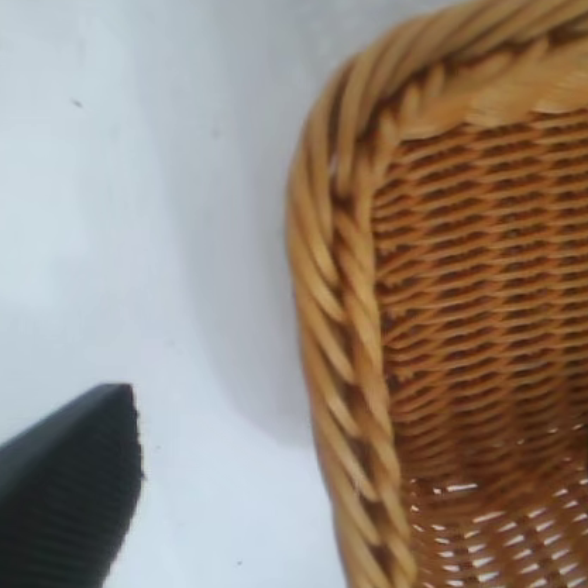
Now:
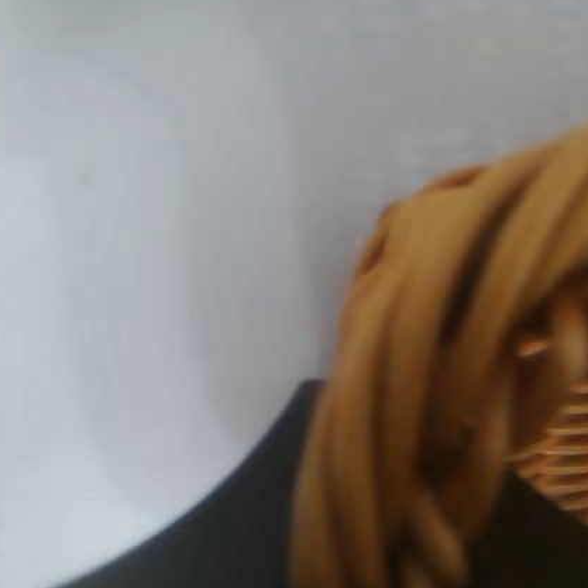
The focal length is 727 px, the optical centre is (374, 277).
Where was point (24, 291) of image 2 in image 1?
[171, 213]
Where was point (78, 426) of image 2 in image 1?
[203, 323]
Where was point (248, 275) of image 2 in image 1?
hidden
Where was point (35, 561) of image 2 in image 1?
[165, 435]
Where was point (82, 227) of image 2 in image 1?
[215, 165]
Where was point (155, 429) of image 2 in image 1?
[259, 329]
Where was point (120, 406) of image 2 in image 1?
[234, 309]
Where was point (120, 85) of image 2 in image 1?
[247, 57]
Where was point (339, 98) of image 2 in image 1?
hidden
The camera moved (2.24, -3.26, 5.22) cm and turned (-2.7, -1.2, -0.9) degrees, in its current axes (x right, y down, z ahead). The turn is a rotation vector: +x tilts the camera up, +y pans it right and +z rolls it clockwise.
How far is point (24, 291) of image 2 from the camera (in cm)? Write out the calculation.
In image 1: (171, 213)
Lens distortion: small
With the camera's turn undone = (171, 213) rotated by (2.7, 1.2, 0.9) degrees = (188, 176)
Shift in x = 188 - 24 = 164 px
Pixels from centre = 188 - 374 = -186 px
Depth = (focal length * move right - pixels from centre * move ahead) / shift = (727 * 2.24 - (-186) * 5.22) / 164 = (1628.48 - (-970.92)) / 164 = 2599.4 / 164 = 15.9 cm
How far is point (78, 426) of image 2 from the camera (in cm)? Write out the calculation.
In image 1: (203, 323)
Lens distortion: small
With the camera's turn undone = (203, 323) rotated by (2.7, 1.2, 0.9) degrees = (219, 286)
Shift in x = 219 - 78 = 141 px
Pixels from centre = 219 - 374 = -155 px
Depth = (focal length * move right - pixels from centre * move ahead) / shift = (727 * 2.24 - (-155) * 5.22) / 141 = (1628.48 - (-809.1)) / 141 = 2437.58 / 141 = 17.3 cm
